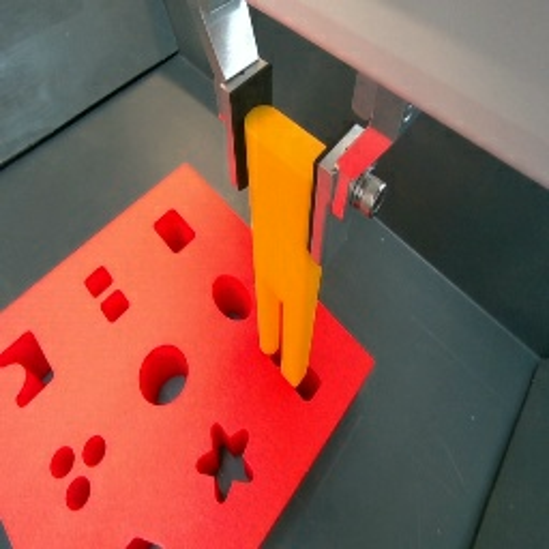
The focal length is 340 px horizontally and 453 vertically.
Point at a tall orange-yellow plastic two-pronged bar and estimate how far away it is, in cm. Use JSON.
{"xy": [284, 155], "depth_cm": 12.6}
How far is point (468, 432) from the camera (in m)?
0.278
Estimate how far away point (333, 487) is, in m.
0.257
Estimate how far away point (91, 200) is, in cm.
37.0
